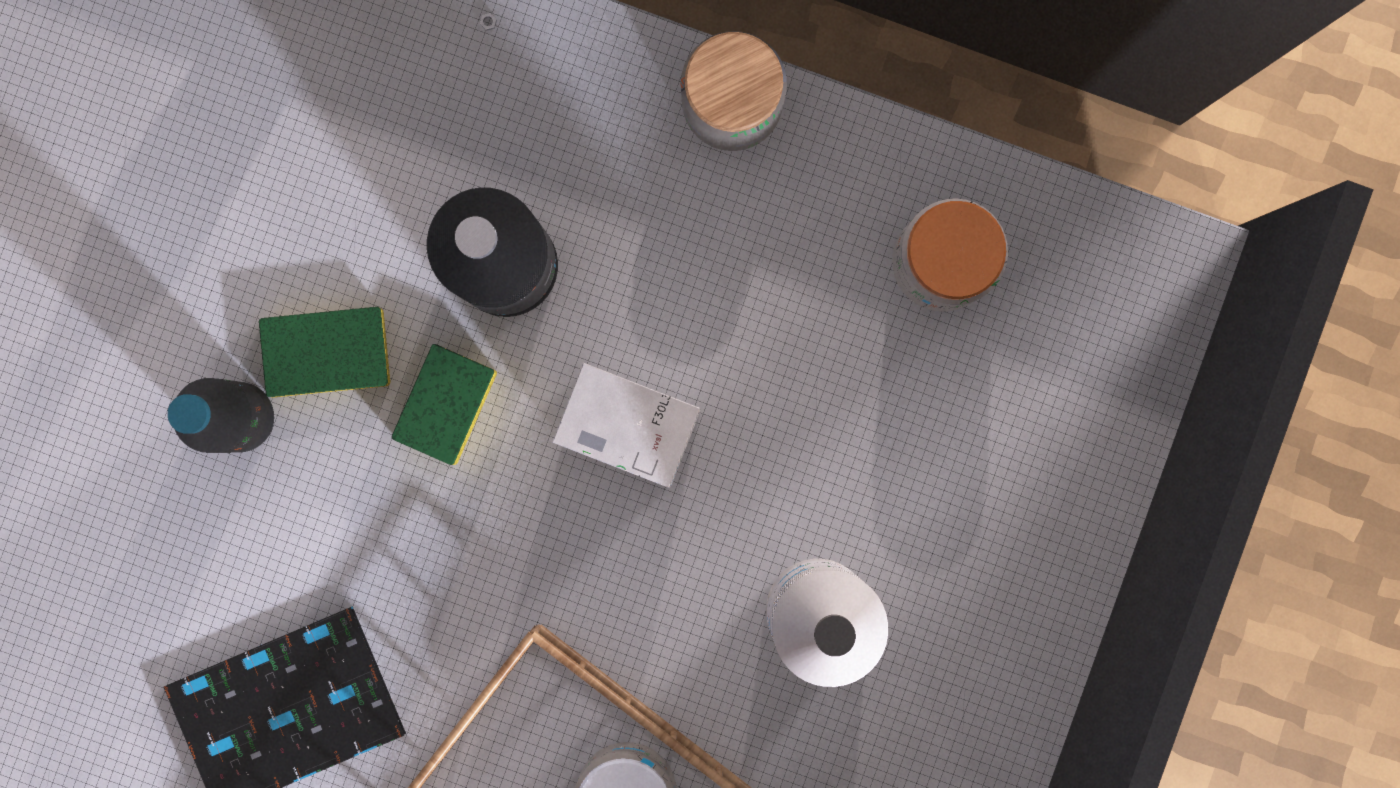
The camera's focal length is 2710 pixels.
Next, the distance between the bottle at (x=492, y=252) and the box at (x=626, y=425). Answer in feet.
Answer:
0.7ft.
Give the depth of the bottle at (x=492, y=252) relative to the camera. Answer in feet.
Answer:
6.6ft.
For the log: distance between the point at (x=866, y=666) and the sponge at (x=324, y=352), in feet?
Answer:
1.8ft.
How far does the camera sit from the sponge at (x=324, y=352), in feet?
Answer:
7.5ft.
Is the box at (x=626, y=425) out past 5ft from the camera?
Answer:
Yes.
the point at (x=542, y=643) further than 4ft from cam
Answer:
Yes.
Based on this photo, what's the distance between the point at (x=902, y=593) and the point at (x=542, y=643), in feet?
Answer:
1.0ft.
